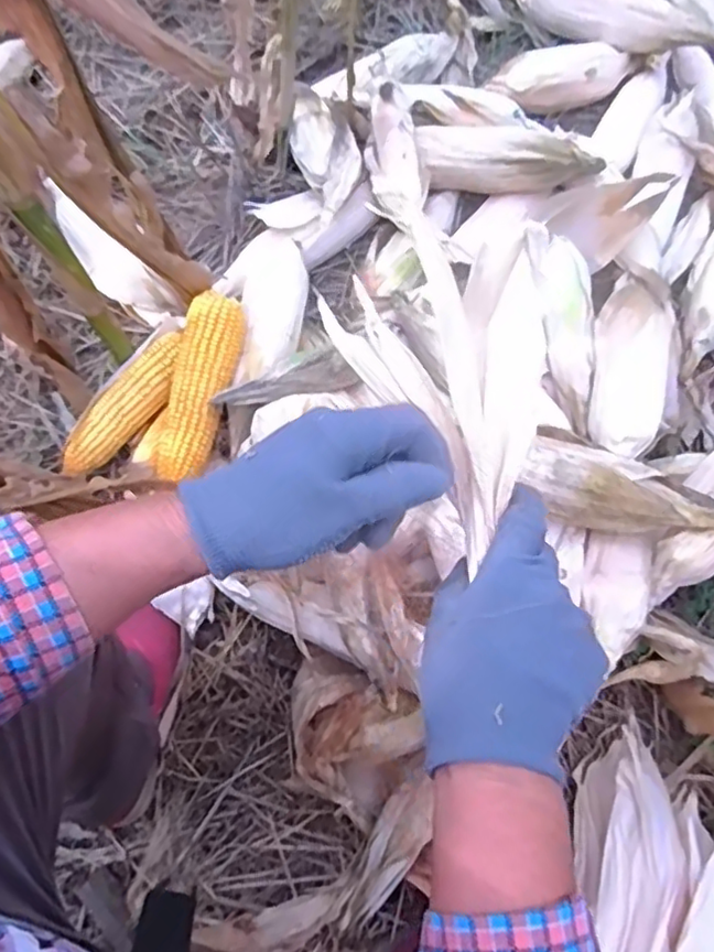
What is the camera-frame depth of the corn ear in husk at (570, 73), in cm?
90.9
